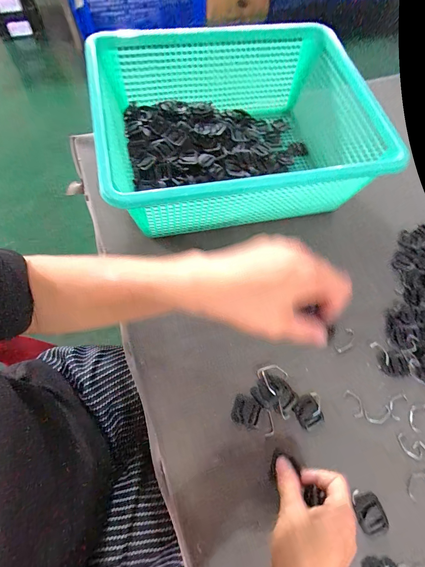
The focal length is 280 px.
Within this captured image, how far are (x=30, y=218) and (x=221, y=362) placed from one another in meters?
0.427

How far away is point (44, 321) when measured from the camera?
0.275 metres

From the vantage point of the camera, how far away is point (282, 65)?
0.473 m

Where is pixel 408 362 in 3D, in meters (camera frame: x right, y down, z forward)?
(0.264, 0.107, 0.374)

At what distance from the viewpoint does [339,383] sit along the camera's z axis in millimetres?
358

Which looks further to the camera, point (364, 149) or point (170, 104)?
point (170, 104)

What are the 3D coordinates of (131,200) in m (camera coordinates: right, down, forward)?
(-0.086, -0.088, 0.293)

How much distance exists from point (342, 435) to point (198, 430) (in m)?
0.175

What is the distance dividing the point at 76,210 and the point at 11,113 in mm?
182

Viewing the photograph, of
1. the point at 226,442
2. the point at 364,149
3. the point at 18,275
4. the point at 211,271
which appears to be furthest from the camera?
the point at 364,149

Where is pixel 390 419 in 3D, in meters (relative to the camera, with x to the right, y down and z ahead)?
(0.223, 0.170, 0.347)

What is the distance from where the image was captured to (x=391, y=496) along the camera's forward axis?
1.036 feet

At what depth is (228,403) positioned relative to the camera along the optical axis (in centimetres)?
34.4

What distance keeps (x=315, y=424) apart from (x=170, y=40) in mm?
575

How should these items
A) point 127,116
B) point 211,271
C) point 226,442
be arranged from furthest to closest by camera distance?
point 127,116 → point 226,442 → point 211,271

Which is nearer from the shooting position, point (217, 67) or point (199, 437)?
point (199, 437)

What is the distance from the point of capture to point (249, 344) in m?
0.357

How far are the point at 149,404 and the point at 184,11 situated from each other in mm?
2120

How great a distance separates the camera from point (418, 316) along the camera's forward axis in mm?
396

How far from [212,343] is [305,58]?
1.657ft

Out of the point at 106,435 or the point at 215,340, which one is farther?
the point at 106,435

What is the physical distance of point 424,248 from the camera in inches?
17.32

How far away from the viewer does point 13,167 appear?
0.410m
